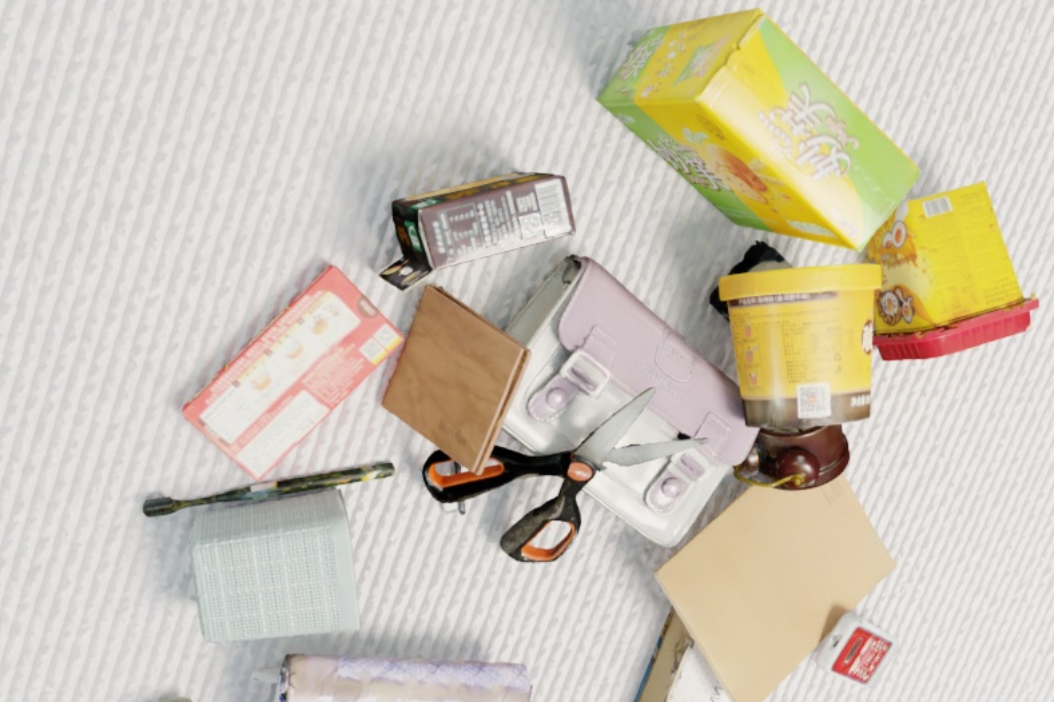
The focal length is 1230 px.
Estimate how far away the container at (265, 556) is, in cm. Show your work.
Opposite edges: (194, 581), (354, 560)
True span across the view: about 11.7 cm
Apparent span = sqrt((354 - 194)^2 + (581 - 560)^2) = 161 px
Depth = focal length * true span / apparent span = 1230 * 11.7 / 161 = 89.4 cm
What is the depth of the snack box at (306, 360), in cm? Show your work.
Opposite edges: (217, 446), (368, 300)
True span across the view: about 15.3 cm
Apparent span = sqrt((368 - 217)^2 + (446 - 300)^2) = 210 px
Depth = focal length * true span / apparent span = 1230 * 15.3 / 210 = 89.6 cm
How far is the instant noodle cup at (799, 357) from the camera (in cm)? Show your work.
Opposite edges: (799, 267), (799, 430)
True span across the view: about 12.1 cm
Apparent span = 430 - 267 = 163 px
Depth = focal length * true span / apparent span = 1230 * 12.1 / 163 = 91.3 cm
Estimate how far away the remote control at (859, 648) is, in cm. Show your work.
Opposite edges: (871, 624), (837, 675)
True span across the view: about 5.3 cm
Apparent span = sqrt((871 - 837)^2 + (675 - 624)^2) = 61 px
Depth = focal length * true span / apparent span = 1230 * 5.3 / 61 = 106.9 cm
